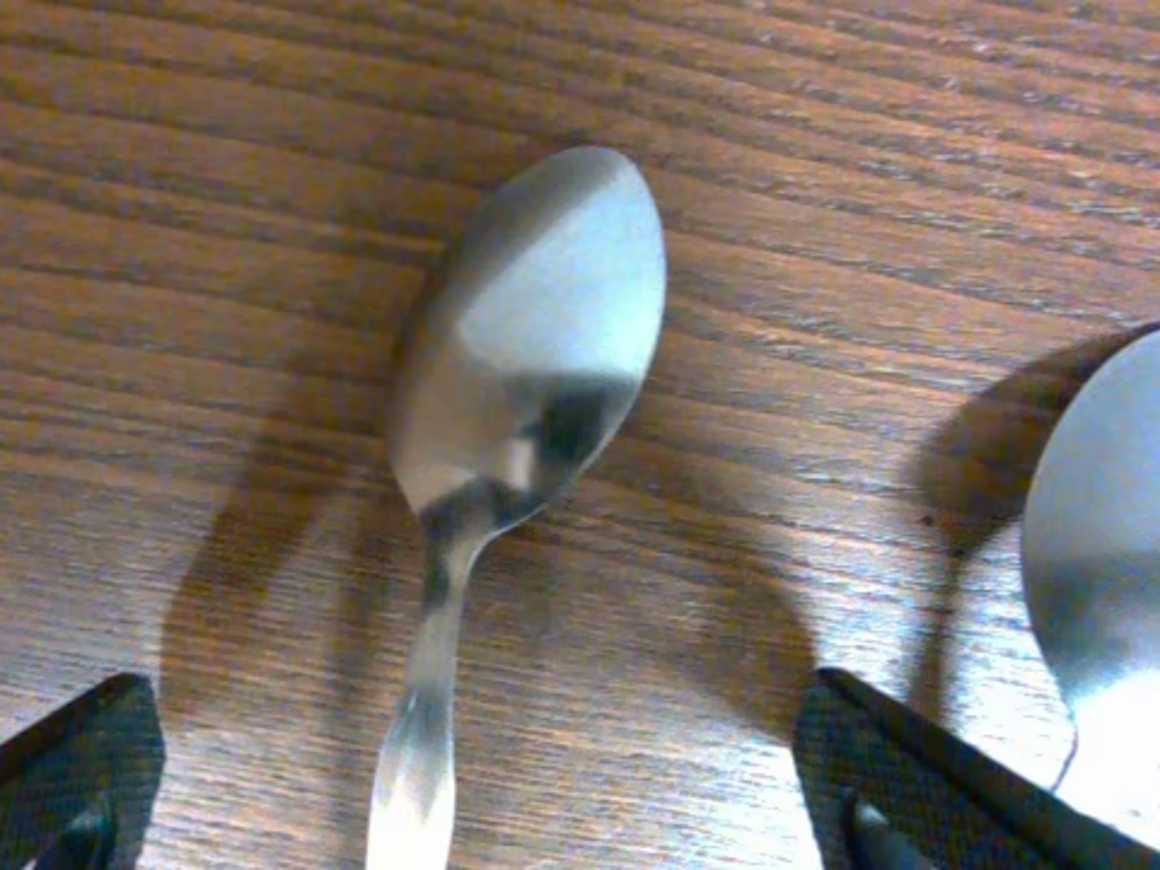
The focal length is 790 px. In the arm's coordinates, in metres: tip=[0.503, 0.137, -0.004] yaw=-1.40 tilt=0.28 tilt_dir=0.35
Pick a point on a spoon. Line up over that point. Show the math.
Spoon: pixel (532, 329)
Spot straight below the gripper: (478, 695)
Gap right in the picture ≈ 0.006 m
Gap up in the picture ≈ 0.047 m
Picture right, in the arm's axes = (cos(yaw), sin(yaw)) = (cos(-1.40), sin(-1.40)) = (0.170, -0.985)
Picture up, in the arm's axes = (-sin(yaw), cos(yaw)) = (0.985, 0.170)
Move = gap right · picture right + gap up · picture up = 0.006 · (0.170, -0.985) + 0.047 · (0.985, 0.170) = (0.047, 0.002) m
Target = tip + move = (0.503, 0.137) + (0.047, 0.002) = (0.550, 0.139) m
Distance to move = √(0.047² + 0.002²) = 0.047 m
Already lined up (within 0.02 m)? 0.047 ≥ 0.02, so no
